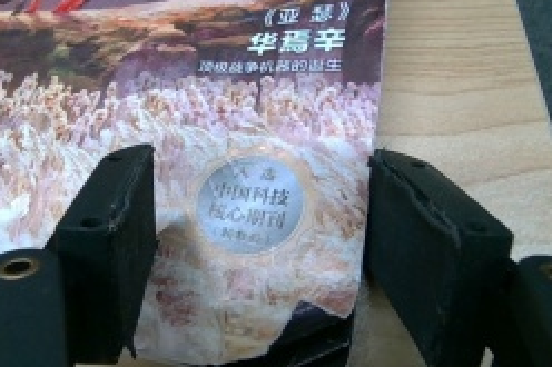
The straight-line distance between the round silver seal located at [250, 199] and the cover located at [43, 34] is 91 millimeters.
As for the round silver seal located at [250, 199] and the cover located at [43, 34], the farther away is the cover.
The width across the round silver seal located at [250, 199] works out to 21 millimeters.
